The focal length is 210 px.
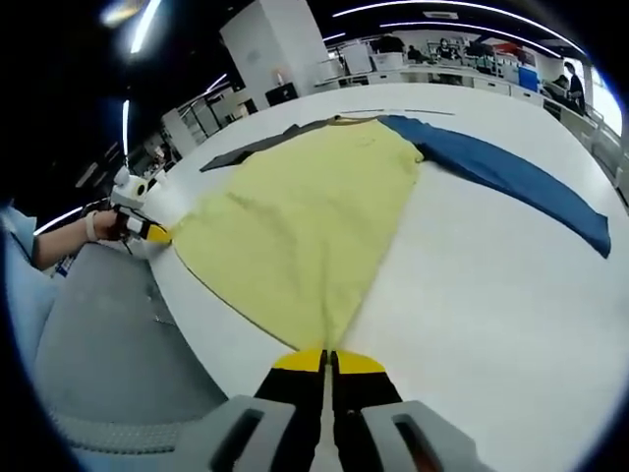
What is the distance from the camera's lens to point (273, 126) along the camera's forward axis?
598mm

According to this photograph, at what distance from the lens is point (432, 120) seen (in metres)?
0.30

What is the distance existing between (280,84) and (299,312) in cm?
302.9

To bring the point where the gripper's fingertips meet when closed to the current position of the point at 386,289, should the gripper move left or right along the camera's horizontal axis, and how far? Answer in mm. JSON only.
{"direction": "right", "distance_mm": 29}

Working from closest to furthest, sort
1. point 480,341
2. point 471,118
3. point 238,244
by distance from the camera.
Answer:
point 480,341 < point 238,244 < point 471,118

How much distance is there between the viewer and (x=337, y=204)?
20.0 cm

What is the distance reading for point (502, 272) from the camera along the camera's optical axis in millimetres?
108

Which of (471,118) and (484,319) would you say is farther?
(471,118)

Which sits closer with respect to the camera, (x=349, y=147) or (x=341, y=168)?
(x=341, y=168)

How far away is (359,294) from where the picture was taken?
0.440ft

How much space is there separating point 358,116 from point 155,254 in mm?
523

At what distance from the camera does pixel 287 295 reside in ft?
0.49

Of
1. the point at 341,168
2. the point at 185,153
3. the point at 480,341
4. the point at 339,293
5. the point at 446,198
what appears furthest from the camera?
the point at 185,153

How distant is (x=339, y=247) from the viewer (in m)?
0.16

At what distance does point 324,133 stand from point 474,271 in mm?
359

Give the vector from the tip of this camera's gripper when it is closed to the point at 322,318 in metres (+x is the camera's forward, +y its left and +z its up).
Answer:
(0.002, 0.013, 0.013)

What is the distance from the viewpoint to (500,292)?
0.331ft

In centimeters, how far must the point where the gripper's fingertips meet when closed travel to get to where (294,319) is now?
3.6

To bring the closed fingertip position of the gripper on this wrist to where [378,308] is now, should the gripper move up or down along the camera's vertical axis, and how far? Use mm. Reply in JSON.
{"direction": "up", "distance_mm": 20}

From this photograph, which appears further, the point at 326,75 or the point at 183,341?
the point at 326,75

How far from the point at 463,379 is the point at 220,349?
0.563ft

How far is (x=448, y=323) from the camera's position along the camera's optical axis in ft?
0.34

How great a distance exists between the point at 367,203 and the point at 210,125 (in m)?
6.76

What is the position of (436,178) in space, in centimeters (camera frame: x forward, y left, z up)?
(18.8, -11.8, 7.9)

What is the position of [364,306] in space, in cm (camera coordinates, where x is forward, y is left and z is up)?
(13.1, -2.5, -3.5)

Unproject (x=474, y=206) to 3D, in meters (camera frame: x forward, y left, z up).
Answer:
(0.151, -0.135, 0.043)

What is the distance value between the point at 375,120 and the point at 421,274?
1.104ft
